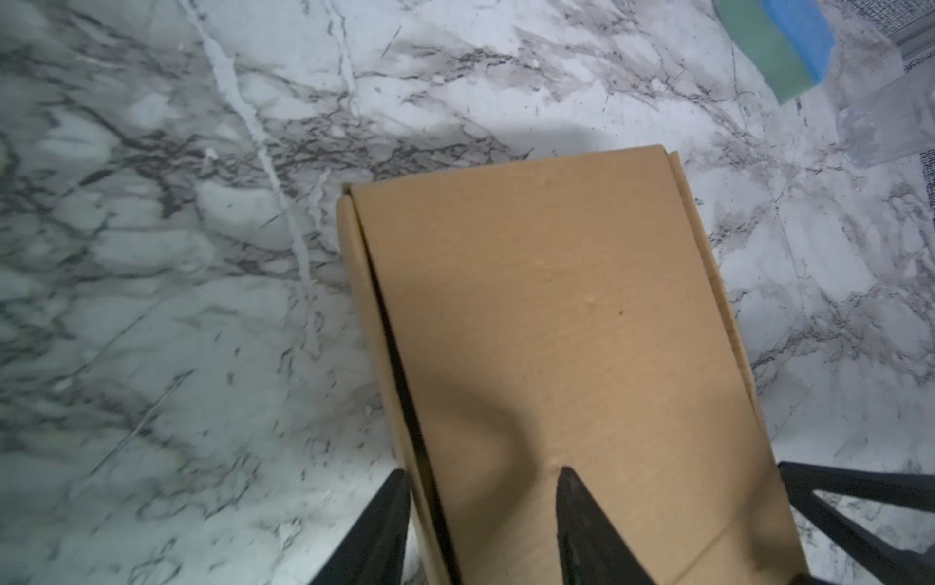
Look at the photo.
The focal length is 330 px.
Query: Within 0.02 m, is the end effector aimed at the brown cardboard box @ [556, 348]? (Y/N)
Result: N
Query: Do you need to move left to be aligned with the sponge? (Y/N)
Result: N
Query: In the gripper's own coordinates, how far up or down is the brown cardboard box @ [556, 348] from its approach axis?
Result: up by 0.023 m
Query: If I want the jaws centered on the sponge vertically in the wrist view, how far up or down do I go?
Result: up by 0.153 m
